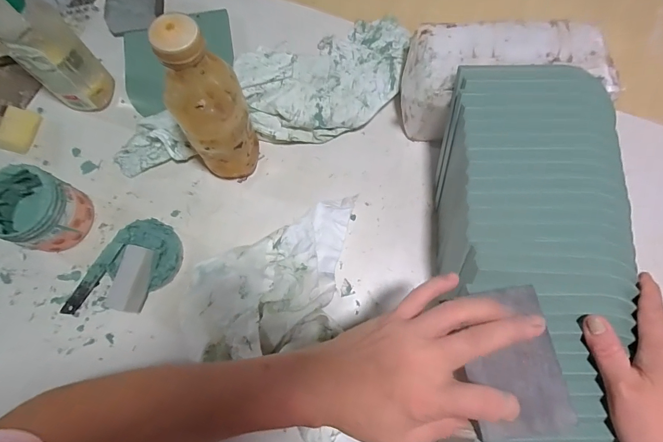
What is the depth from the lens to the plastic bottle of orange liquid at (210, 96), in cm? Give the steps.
Opposite edges: (154, 20), (252, 173)
Actual size across the line of sight ~ 18.4 cm
Apparent size = sqrt((252 - 154)**2 + (173 - 20)**2) = 182 px
Focal length ~ 370 px
Distance from the camera = focal length * actual size / apparent size = 370 * 18.4 / 182 = 37.4 cm
